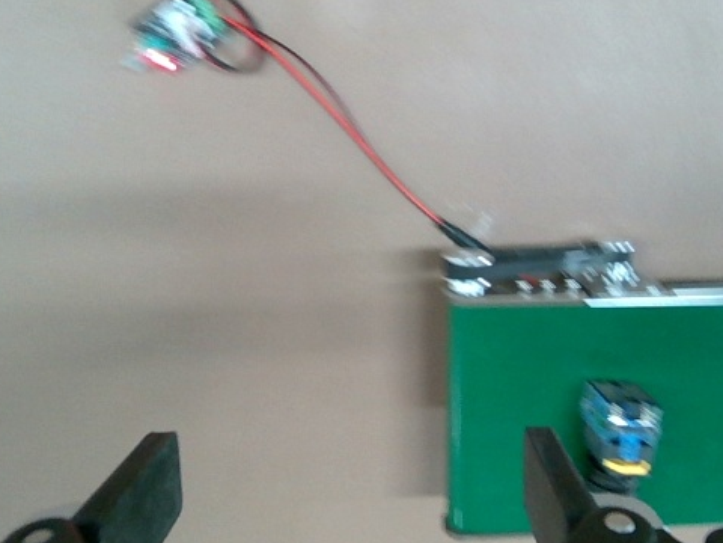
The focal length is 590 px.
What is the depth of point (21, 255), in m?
0.388
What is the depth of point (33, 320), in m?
0.397
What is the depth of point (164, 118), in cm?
37.5
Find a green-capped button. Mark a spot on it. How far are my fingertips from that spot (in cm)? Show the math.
Where the fingertips would meet: pixel (355, 443), depth ≈ 16.4 cm
Green-capped button: pixel (618, 427), depth ≈ 33.2 cm
Forward = object depth - fingertip depth = 33.2 - 16.4 = 16.8 cm
Right of the fingertips ≈ 14.0 cm
Down from the fingertips ≈ 5.5 cm
Distance = √(forward² + right² + down²) = √(16.8² + 14.0² + 5.5²) = 22.5 cm
